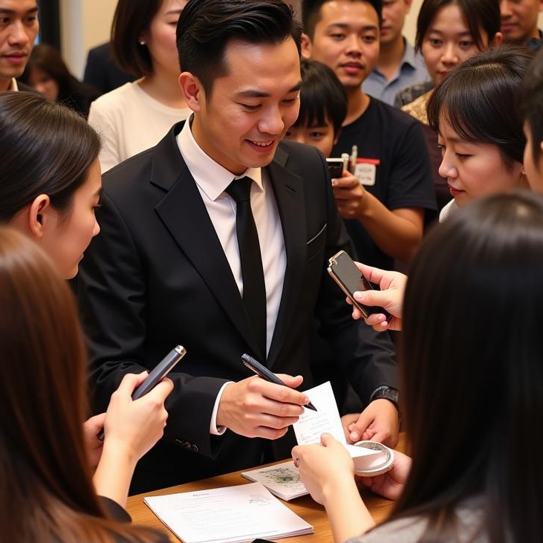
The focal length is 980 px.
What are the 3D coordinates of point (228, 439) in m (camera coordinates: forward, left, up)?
(2.30, 0.10, -0.39)

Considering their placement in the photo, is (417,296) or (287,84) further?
(287,84)

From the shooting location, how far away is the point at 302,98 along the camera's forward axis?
10.9 ft

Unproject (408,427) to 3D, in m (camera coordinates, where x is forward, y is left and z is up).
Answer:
(1.16, -0.16, -0.18)

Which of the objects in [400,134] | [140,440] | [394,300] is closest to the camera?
[140,440]

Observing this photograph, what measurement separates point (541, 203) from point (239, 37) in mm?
1344

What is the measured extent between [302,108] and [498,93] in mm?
1134

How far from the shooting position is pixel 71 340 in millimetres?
1167

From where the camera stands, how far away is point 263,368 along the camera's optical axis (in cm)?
197

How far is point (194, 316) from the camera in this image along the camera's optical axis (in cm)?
226

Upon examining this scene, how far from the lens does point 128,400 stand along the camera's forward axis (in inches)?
67.5

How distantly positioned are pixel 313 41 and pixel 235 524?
8.47 ft

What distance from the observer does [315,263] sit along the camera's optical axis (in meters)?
2.50

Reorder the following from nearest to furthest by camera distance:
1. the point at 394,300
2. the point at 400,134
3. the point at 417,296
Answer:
the point at 417,296 < the point at 394,300 < the point at 400,134

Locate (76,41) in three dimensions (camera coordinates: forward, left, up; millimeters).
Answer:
(7166, 1450, 1709)

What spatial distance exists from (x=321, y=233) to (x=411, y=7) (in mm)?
4364

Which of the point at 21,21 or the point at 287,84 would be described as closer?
the point at 287,84

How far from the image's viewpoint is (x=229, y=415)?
204 cm

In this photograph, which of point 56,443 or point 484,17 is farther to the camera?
point 484,17

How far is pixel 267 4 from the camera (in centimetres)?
229

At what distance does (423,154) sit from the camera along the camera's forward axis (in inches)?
140

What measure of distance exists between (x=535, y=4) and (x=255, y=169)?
3110mm

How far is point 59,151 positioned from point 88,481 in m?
1.04
